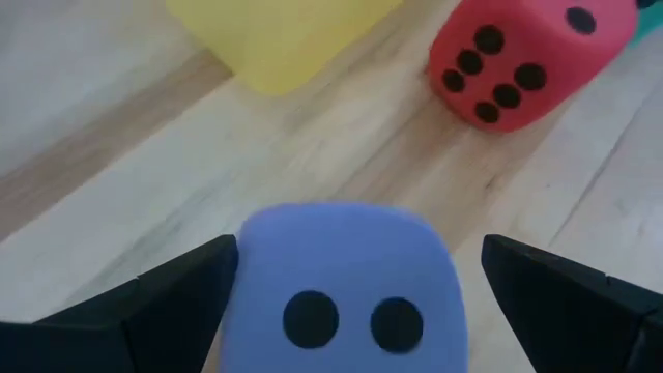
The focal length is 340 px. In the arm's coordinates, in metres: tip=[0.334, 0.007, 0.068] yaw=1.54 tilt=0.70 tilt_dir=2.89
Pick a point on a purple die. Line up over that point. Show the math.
Purple die: at (342, 285)
Where the gripper would land: (356, 253)
Offset right in the picture ~ -0.005 m
Offset up in the picture ~ -0.011 m
Picture right, in the arm's axes = (cos(yaw), sin(yaw)) = (cos(1.54), sin(1.54)) = (0.031, 1.000)
Picture up, in the arm's axes = (-sin(yaw), cos(yaw)) = (-1.000, 0.031)
Move = offset right * picture right + offset up * picture up = -0.005 * (0.031, 1.000) + (-0.011) * (-1.000, 0.031) = (0.011, -0.005) m
Goal = tip + move = (0.334, 0.007) + (0.011, -0.005) = (0.345, 0.002) m
Distance to move = sqrt(0.011**2 + (-0.005)**2) = 0.012 m
Lined up before moving (within 0.02 m)? 0.012 < 0.02, so yes
